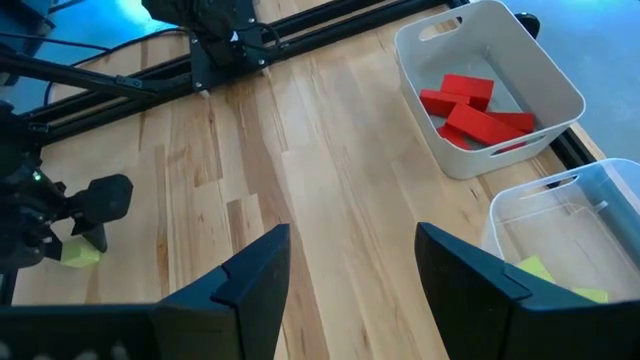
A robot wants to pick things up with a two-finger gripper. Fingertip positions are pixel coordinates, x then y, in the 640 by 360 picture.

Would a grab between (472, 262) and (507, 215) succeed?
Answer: Yes

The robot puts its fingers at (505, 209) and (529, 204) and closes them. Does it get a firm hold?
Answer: No

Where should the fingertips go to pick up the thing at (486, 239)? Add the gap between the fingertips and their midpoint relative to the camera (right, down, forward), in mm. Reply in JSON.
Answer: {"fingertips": [[477, 243], [504, 234]], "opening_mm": 27, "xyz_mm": [159, 57, 312]}

